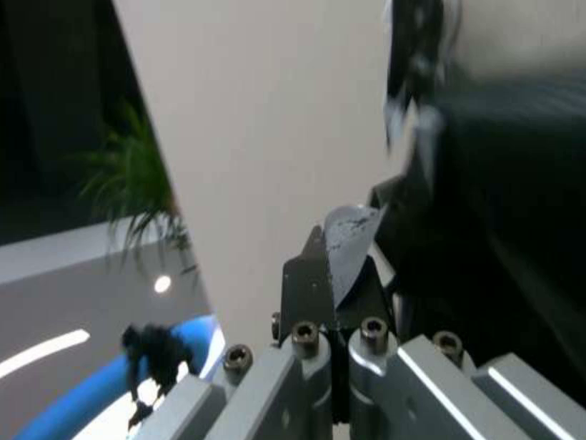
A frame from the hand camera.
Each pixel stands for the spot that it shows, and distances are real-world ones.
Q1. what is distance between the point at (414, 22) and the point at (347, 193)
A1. About 8.9 centimeters.

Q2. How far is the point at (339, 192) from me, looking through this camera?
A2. About 23.4 centimeters.

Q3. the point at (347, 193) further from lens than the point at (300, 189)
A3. No.

